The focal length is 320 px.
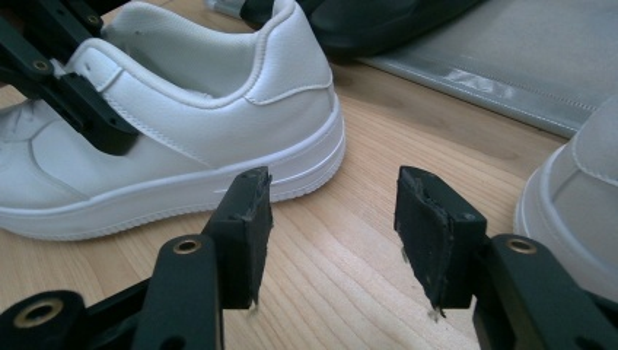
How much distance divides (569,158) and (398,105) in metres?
0.131

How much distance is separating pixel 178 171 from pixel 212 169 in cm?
1.8

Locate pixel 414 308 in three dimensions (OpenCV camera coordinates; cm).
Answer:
(5.2, 6.6, 15.5)

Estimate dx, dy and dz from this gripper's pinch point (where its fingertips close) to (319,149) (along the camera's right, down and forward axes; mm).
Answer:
(-2, -22, 76)

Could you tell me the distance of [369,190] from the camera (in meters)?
0.200

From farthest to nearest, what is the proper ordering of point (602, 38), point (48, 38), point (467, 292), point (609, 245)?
1. point (602, 38)
2. point (48, 38)
3. point (609, 245)
4. point (467, 292)

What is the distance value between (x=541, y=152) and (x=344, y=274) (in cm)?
14.3

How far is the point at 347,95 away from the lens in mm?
258

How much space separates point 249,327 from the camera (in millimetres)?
164

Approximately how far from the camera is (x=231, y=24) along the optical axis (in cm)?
37.2

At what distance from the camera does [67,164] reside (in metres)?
0.179

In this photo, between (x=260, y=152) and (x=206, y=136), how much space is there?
3.1cm

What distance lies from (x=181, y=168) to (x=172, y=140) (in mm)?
19

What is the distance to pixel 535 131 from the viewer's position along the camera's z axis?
0.667 feet

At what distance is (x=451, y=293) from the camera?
0.076m

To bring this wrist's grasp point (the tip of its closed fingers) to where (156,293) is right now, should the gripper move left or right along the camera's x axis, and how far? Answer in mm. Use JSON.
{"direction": "left", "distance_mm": 36}

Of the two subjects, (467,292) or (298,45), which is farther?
(298,45)

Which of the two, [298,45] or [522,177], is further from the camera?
[522,177]

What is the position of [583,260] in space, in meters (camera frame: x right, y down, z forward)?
(0.104, 0.032, 0.118)

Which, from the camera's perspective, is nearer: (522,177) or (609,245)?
(609,245)

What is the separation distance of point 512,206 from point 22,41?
25.6 centimetres

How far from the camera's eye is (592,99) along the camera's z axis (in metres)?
0.203

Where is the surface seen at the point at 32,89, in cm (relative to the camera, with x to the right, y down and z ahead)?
(-12.4, -3.8, 14.2)

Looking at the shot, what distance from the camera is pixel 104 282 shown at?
0.646 feet

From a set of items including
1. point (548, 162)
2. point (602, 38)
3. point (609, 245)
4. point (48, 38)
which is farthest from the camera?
point (602, 38)

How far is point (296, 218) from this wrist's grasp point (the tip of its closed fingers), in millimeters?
90

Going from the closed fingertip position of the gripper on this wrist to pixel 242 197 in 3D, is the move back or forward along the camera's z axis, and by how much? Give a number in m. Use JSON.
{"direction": "back", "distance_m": 0.029}
